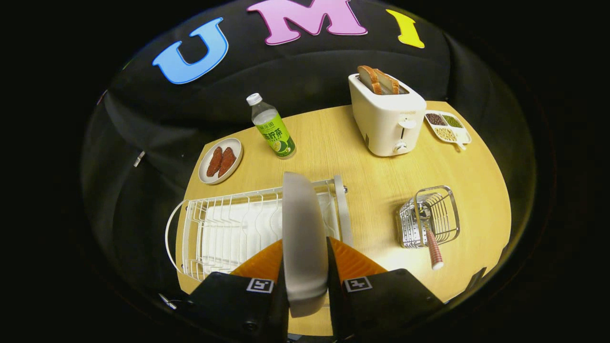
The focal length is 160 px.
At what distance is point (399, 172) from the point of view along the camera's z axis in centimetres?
31.2

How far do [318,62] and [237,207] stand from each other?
55.0 cm

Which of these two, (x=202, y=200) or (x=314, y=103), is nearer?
(x=202, y=200)

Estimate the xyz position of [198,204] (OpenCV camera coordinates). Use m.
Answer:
(-0.321, 0.088, 0.364)

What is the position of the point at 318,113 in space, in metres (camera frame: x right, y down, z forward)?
(0.031, -0.256, 0.499)

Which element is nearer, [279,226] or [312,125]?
[279,226]

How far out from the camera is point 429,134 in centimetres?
34.4

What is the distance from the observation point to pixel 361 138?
1.280ft

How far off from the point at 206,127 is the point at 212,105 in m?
0.13

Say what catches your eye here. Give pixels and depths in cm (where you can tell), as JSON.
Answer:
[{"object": "small wire basket", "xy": [432, 216]}, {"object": "white wire dish rack", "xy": [228, 228]}, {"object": "white toaster", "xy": [387, 114], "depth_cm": 22.5}, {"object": "pale grey plate", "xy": [301, 224]}, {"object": "green-labelled bottle", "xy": [272, 127], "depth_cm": 30.5}, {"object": "wooden table", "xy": [361, 176], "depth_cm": 33.0}]

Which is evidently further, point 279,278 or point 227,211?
point 227,211

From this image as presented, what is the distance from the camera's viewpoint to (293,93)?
465 millimetres

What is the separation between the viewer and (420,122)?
233 millimetres

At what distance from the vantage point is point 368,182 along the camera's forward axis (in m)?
0.32

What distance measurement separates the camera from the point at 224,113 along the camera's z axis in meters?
0.48

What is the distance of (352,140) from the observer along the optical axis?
0.39m

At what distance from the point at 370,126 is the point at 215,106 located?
53.0 cm

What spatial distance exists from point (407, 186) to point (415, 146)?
0.14m
